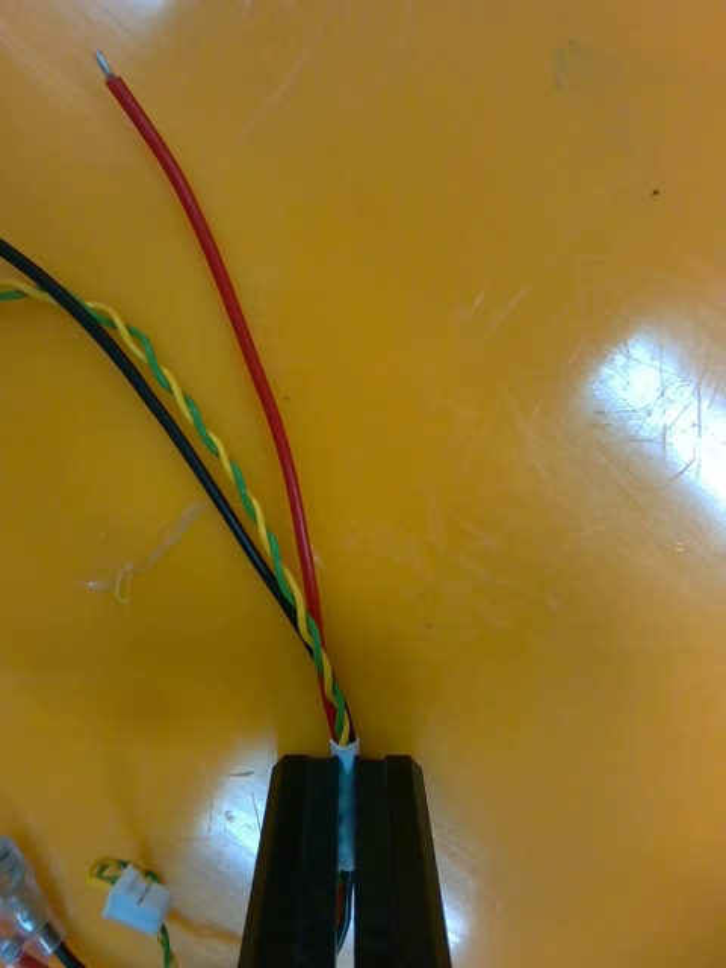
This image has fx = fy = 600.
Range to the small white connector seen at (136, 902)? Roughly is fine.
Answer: Roughly 4 inches from the viewpoint.
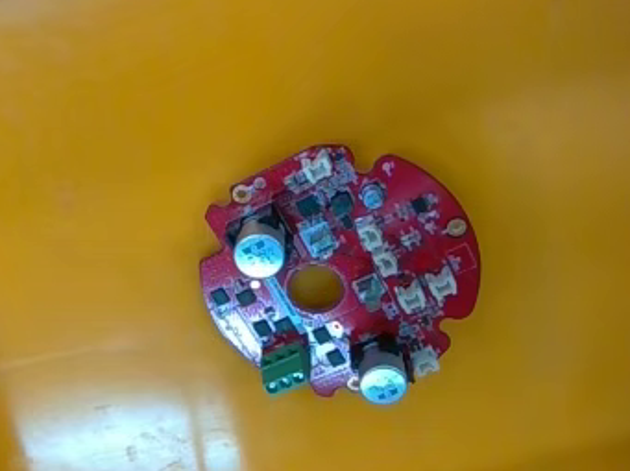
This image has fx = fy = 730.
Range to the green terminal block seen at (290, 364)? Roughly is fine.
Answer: Roughly 10 inches from the viewpoint.
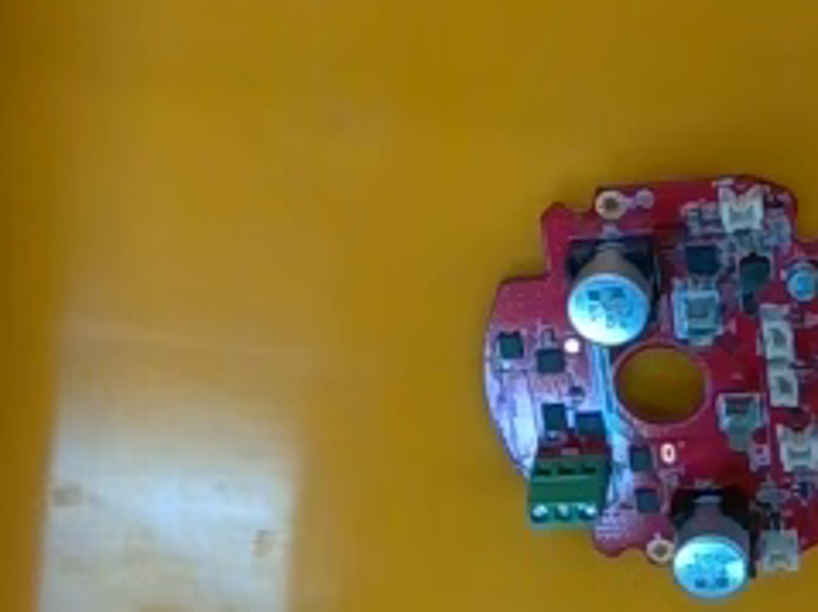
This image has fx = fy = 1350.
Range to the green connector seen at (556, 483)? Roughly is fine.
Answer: Roughly 11 inches from the viewpoint.
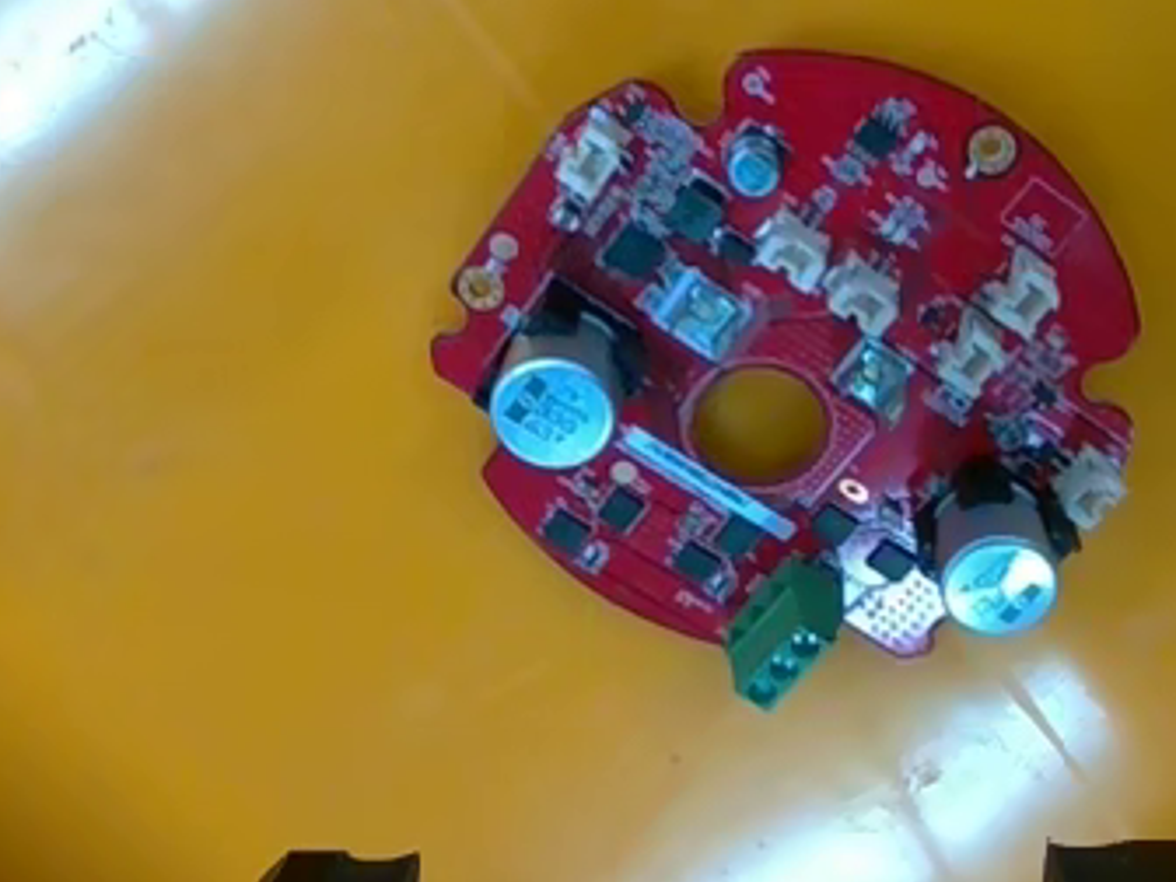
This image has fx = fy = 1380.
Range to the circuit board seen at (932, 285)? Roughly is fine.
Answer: Roughly 7 inches from the viewpoint.
